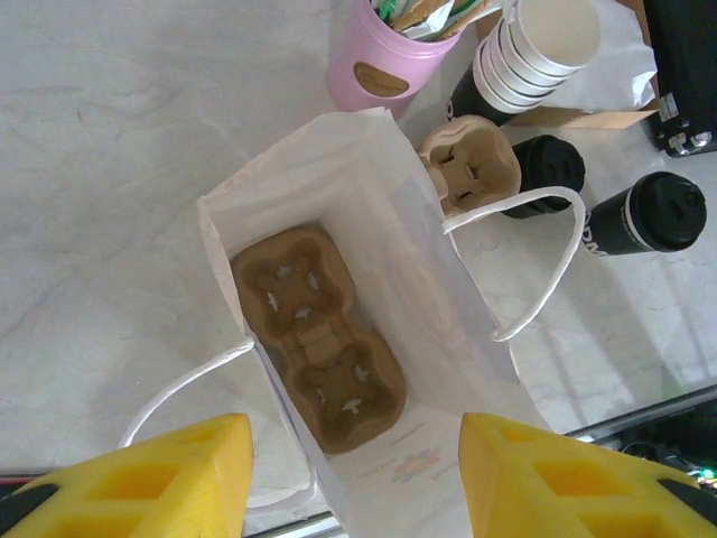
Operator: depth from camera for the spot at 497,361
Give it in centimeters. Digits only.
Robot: 25.7
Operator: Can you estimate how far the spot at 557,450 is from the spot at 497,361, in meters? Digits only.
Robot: 0.194
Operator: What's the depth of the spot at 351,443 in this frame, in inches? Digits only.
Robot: 16.5
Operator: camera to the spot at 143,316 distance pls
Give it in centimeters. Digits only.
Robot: 43.3
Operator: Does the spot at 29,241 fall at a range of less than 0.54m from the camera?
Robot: yes
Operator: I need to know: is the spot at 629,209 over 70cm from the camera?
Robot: no
